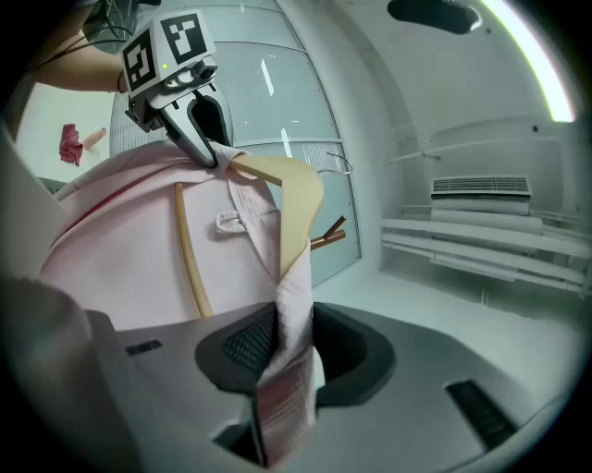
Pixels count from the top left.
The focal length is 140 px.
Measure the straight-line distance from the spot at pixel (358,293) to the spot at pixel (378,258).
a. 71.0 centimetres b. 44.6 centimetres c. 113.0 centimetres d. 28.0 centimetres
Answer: b
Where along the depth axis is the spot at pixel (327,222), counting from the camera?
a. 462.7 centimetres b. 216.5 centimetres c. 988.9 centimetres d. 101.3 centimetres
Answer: d
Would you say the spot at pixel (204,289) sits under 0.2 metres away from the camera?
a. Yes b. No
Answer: a
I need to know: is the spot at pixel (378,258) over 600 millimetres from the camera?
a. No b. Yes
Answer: b
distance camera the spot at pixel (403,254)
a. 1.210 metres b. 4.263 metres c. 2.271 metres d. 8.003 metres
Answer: a
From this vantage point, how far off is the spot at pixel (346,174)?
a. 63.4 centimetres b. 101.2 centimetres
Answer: b
